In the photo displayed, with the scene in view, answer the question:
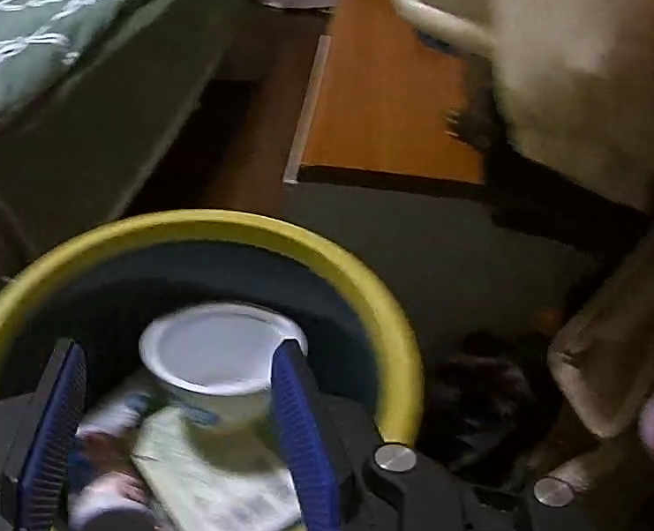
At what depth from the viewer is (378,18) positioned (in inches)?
40.69

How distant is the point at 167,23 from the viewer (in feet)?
4.193

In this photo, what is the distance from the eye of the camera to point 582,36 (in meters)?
0.205

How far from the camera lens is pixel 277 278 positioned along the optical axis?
35.2 centimetres

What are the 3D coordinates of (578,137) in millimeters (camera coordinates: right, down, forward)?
(124, -56, 237)

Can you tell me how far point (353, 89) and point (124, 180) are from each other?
0.589 m

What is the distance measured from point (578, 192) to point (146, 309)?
33.0cm

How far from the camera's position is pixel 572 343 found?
0.326 metres

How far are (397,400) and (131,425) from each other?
0.616 feet

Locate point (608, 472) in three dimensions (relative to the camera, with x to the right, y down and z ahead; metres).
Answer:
(0.206, 0.142, 0.324)

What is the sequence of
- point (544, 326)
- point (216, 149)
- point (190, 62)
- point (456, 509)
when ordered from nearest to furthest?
point (456, 509)
point (544, 326)
point (190, 62)
point (216, 149)

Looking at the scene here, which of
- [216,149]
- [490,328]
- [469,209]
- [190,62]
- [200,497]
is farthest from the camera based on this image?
[216,149]

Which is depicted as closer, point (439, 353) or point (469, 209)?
point (469, 209)

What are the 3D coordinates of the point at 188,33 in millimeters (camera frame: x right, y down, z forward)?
(-376, -672, 1429)

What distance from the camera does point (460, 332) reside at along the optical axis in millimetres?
768

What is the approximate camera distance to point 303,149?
65.6 centimetres

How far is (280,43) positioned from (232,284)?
94.00 inches

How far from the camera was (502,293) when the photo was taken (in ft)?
2.320

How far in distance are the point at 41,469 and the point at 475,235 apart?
0.622m

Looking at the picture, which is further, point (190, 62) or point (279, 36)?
point (279, 36)

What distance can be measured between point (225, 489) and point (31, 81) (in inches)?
31.34

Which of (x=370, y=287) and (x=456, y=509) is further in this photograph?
(x=370, y=287)

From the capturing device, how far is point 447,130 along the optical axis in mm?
697
